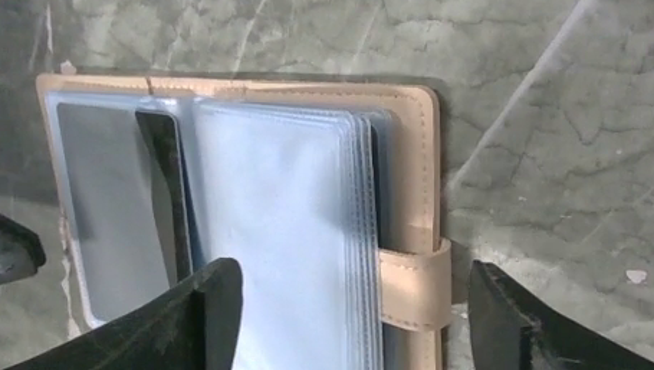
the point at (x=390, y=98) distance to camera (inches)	6.4
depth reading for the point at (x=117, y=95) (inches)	8.5
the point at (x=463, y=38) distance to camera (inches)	5.9
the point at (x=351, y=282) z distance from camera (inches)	6.7
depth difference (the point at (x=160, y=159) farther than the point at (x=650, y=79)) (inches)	3.0
